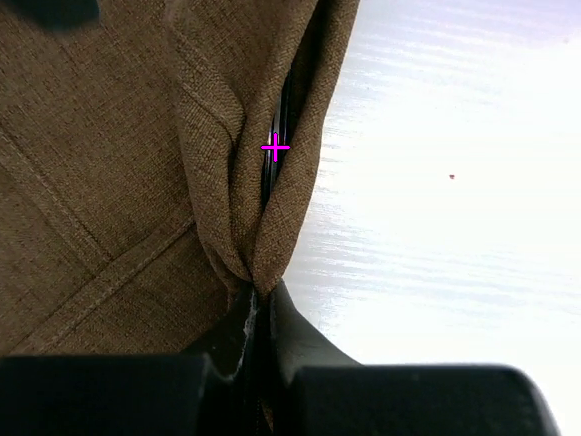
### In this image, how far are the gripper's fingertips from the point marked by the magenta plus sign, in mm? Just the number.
52

